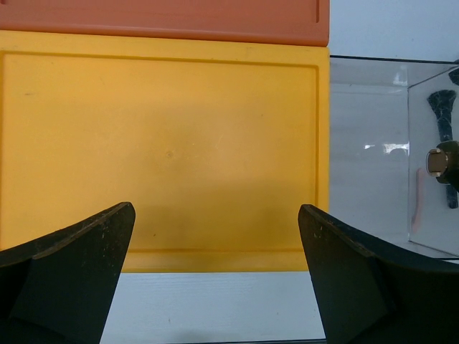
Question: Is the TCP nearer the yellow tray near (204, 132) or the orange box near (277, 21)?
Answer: Comparing distances from the fingertips to the yellow tray near (204, 132) and to the orange box near (277, 21), the shorter one belongs to the yellow tray.

